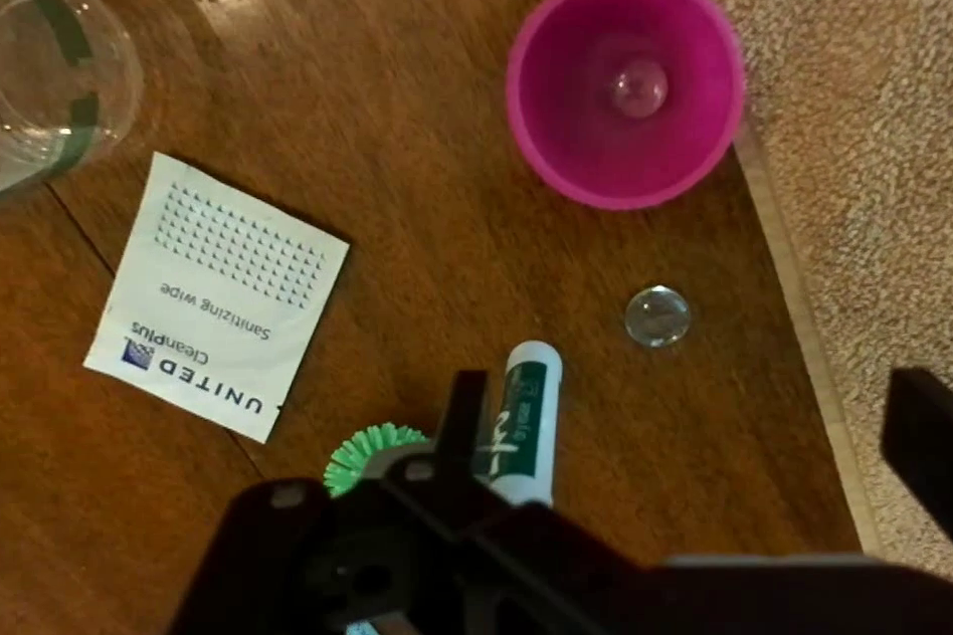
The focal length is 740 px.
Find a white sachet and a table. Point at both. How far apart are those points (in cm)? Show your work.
White sachet: at (217, 303), depth ≈ 23.9 cm
Table: at (437, 183), depth ≈ 22.6 cm
Offset in the image plane ≈ 8.2 cm
Depth offset = 23.9 - 22.6 = 1.3 cm
Straight-line distance = √(offset in the image plane² + depth offset²) = √(8.2² + 1.3²) = 8.3 cm
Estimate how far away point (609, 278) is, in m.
0.235
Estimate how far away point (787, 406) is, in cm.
24.7
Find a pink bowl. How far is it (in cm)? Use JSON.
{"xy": [568, 106], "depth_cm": 20.7}
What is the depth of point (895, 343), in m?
0.238
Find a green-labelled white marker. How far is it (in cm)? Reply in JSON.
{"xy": [528, 417], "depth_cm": 19.6}
